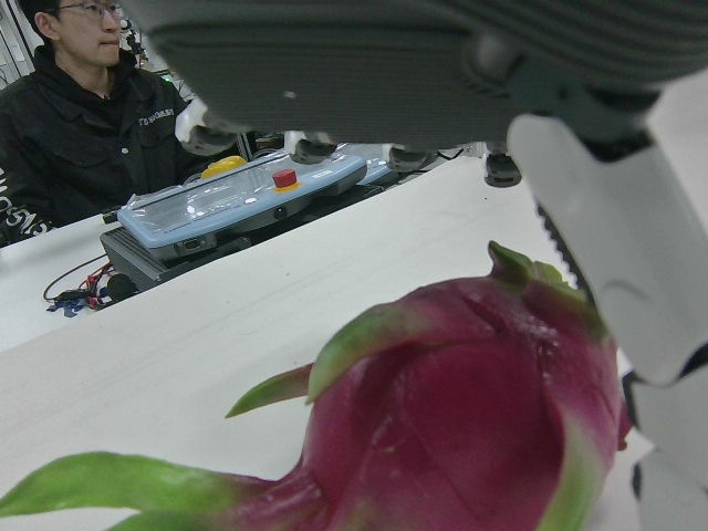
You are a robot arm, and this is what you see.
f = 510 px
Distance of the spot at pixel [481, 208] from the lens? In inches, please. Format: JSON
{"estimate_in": 20}

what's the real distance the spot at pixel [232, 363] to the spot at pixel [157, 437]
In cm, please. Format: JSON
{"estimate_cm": 7}

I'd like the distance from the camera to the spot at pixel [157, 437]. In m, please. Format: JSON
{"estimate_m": 0.30}

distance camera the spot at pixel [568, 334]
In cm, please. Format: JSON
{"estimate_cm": 16}

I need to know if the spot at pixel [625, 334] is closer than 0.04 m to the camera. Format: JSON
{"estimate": false}

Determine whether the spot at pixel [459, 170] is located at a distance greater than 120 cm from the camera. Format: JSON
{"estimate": false}

